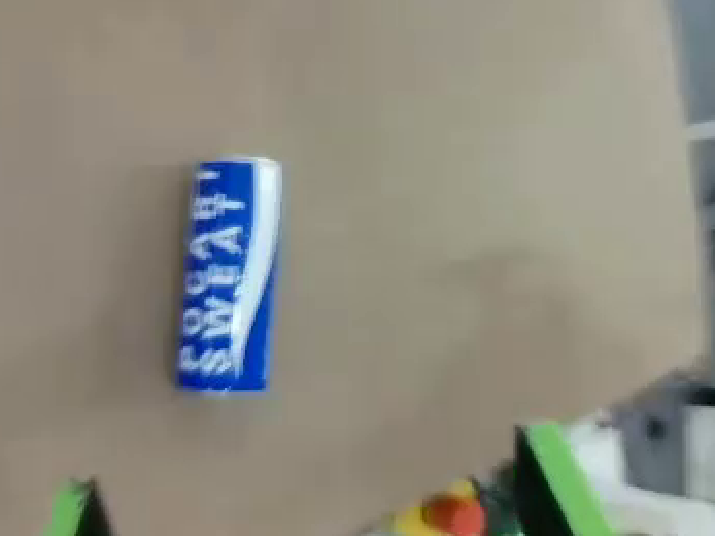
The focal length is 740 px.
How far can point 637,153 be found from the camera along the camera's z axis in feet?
2.510

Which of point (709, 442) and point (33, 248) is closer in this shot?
point (33, 248)

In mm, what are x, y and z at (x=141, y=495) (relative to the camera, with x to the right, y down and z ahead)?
(-128, 138, 420)

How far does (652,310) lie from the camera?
0.776m

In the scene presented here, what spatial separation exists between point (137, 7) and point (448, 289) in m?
0.310

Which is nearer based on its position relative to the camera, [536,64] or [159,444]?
[159,444]

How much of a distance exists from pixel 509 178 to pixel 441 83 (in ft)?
0.344

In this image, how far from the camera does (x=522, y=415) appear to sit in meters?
0.632

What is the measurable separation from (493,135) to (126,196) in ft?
1.066

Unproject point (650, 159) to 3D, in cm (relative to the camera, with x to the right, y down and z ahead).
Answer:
(32.6, -11.9, 77.9)

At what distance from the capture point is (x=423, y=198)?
1.839 feet

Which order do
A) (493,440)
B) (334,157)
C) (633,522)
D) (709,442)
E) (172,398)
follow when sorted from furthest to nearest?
(709,442) > (633,522) > (493,440) > (334,157) > (172,398)

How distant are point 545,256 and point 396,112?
204 millimetres

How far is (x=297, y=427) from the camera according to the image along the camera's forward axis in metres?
0.488

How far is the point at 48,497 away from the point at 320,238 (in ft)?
0.797

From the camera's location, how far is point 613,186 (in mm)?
730

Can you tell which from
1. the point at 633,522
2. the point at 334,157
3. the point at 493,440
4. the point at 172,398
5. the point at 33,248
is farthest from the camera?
the point at 633,522

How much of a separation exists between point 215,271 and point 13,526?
188 mm

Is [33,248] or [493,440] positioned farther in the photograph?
[493,440]

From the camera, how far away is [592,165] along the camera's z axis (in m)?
0.706

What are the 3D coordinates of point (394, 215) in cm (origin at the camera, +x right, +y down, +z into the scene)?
(2.8, -3.8, 54.3)

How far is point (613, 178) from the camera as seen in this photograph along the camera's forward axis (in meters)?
0.730

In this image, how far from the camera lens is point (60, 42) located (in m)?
0.390
